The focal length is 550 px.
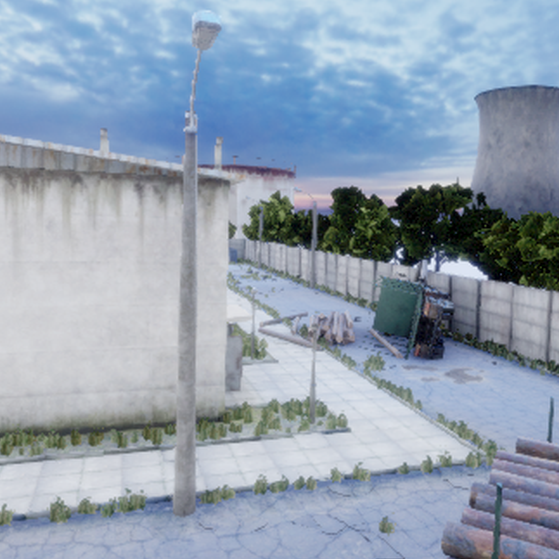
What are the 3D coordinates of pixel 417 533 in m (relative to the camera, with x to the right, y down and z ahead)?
(3.05, 5.53, 12.09)

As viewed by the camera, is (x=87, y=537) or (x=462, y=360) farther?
(x=462, y=360)

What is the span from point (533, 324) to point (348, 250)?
25957 millimetres

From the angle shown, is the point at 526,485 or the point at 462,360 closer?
the point at 526,485

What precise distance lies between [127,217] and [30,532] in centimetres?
884

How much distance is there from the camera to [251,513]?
42.4 feet

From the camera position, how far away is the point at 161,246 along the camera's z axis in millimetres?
17543

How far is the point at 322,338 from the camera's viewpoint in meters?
30.0

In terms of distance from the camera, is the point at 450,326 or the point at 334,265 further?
the point at 334,265

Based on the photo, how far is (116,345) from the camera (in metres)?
17.5

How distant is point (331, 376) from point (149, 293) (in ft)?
33.1

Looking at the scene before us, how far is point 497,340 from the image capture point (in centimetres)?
3048

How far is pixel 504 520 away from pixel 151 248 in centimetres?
1367

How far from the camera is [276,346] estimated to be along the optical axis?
1181 inches

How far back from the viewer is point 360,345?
101 ft

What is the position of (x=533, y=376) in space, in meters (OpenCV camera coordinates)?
(11.76, 4.43, 25.02)

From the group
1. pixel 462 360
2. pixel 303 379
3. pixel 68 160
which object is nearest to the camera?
pixel 68 160

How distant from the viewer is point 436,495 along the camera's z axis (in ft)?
45.2

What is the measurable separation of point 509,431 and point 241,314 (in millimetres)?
10518

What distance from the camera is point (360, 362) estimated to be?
2699cm

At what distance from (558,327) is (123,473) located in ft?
68.8

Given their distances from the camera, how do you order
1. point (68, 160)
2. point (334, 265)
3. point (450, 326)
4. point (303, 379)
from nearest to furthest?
point (68, 160), point (303, 379), point (450, 326), point (334, 265)

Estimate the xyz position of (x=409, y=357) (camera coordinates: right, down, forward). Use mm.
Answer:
(6734, 3966, 28234)
